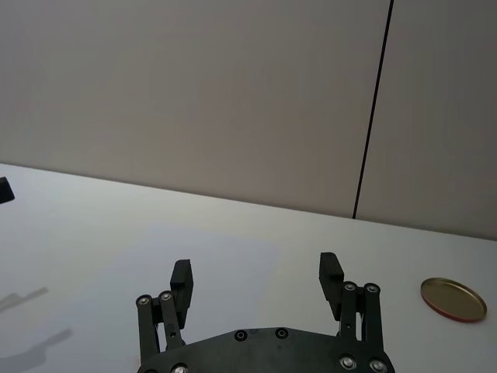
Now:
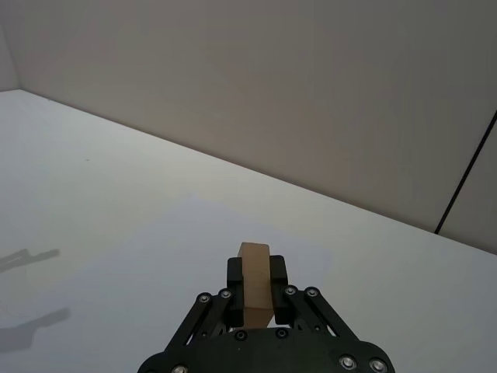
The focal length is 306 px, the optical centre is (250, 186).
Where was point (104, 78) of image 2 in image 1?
[50, 135]
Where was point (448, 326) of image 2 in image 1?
[364, 279]
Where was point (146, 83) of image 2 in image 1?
[93, 135]
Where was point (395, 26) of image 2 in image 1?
[289, 70]
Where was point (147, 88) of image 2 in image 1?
[94, 140]
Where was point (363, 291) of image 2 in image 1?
[303, 268]
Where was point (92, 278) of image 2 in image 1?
[83, 302]
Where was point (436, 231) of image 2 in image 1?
[353, 217]
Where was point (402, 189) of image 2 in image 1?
[321, 189]
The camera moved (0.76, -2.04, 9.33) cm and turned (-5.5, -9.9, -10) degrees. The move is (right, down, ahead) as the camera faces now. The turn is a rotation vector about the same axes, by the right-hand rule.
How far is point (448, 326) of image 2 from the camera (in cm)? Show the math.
Match in image 1: (364, 279)
Lens distortion: small
Corrected for the turn = (364, 279) rotated by (5.5, 9.9, 10) degrees = (407, 278)
Shift in y = 278 − 326 = -48 px
Pixels from centre = 278 − 186 = 92 px
Depth = (focal length × move down − pixels from centre × move ahead) / shift = (306 × (-2.04) − 92 × 9.33) / (-48) = (-624.24 − 858.36) / (-48) = -1482.6 / (-48) = 30.9 cm
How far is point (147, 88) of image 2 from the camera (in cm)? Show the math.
Match in image 1: (94, 140)
Lens distortion: small
Corrected for the turn = (94, 140) rotated by (5.5, 9.9, 10) degrees = (165, 93)
Shift in x = 165 − 147 = 18 px
Pixels from centre = 165 − 250 = -85 px
Depth = (focal length × move right − pixels from centre × move ahead) / shift = (306 × 0.76 − (-85) × 9.33) / 18 = (232.56 − (-793.05)) / 18 = 1025.61 / 18 = 57.0 cm
